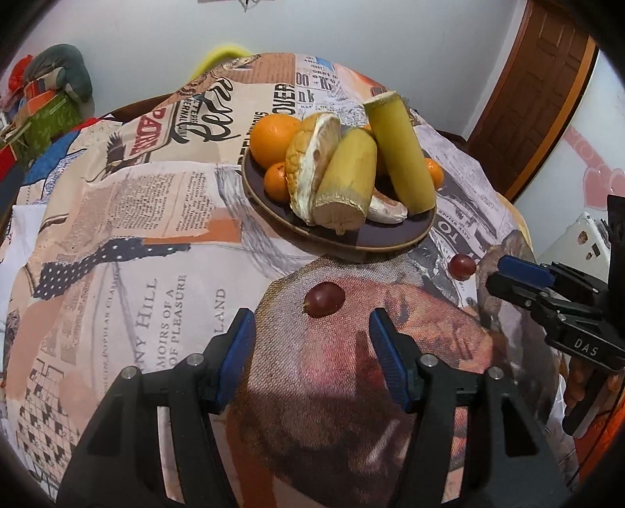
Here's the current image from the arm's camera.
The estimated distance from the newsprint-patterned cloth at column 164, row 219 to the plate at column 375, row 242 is 16.7 cm.
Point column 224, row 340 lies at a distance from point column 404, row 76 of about 189.2 cm.
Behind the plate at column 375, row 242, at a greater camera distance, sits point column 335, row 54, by 91.9 cm.
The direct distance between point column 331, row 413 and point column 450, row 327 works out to 10.5 cm.
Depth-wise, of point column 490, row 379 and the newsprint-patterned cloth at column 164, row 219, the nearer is point column 490, row 379.
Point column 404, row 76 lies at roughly 128.6 cm from the camera.
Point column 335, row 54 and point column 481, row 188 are 135.5 cm apart.
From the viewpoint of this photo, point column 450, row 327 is 14.9 cm away.
